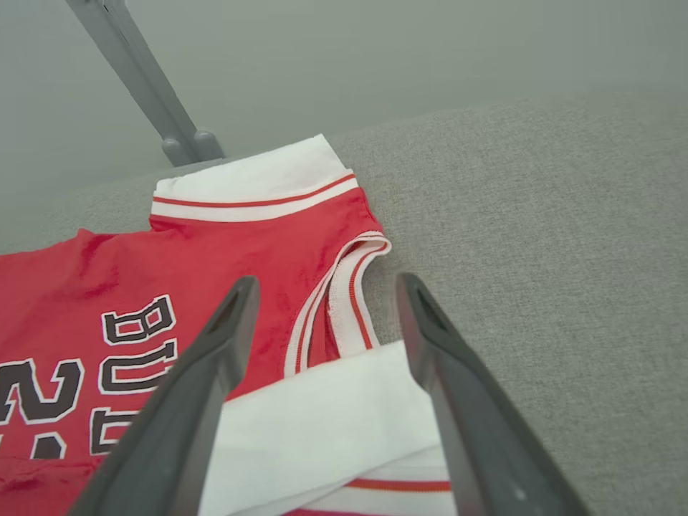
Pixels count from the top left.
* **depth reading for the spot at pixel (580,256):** 22 centimetres
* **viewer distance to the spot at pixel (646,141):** 27 centimetres
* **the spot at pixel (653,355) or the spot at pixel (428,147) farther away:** the spot at pixel (428,147)
